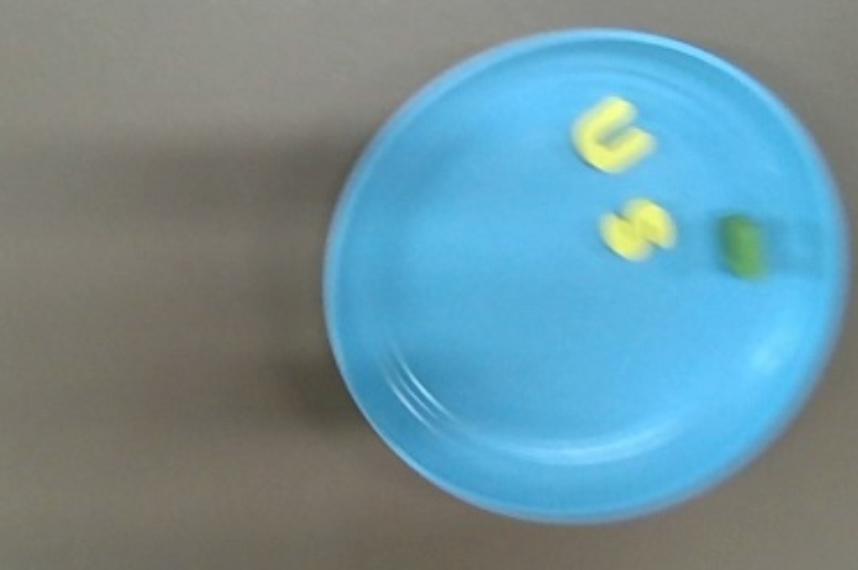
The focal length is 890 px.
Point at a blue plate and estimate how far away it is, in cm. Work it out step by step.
Pixel: (585, 281)
Endpoints: (325, 275), (845, 275)
Size in the image = 845 − 325 = 520 px
Physical size ≈ 19.8 cm
Depth = focal length × physical size ÷ size in the image = 890 × 19.8 ÷ 520 = 33.9 cm
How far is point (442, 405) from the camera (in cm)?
36.5
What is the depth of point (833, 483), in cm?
38.9
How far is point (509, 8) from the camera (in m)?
0.33
